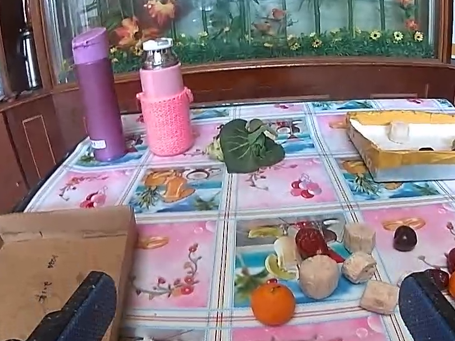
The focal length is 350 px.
Query: If the camera pans right, does the purple flask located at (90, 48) leave the frame later or earlier than whatever is at the centre right now?
a) later
b) earlier
Result: b)
Query: Which side of the pink bottle located at (164, 98), right or left from the camera's view, can a gripper come in from sideways with no risk of bumping the purple flask?
a) right
b) left
Result: a)
